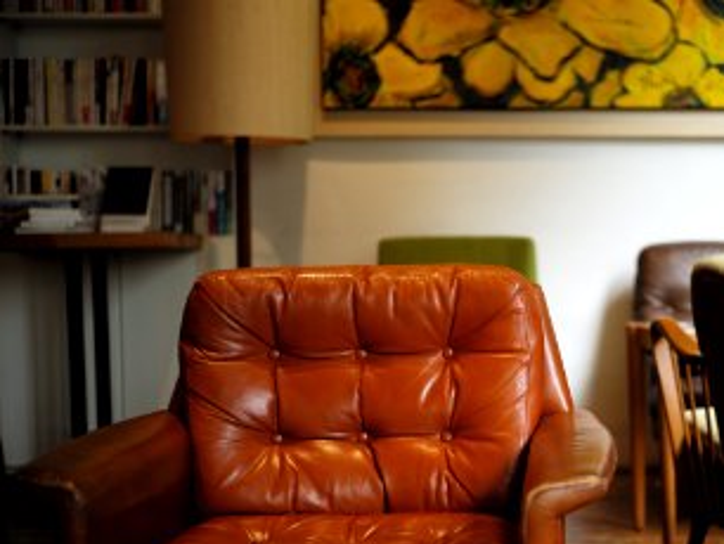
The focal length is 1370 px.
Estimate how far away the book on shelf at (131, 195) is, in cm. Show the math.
Opposite edges: (127, 165), (127, 232)
Real size ≈ 23.6 cm
Size in the image = 232 - 165 = 67 px
Distance from the camera = focal length * real size / size in the image = 1370 * 23.6 / 67 = 482.6 cm
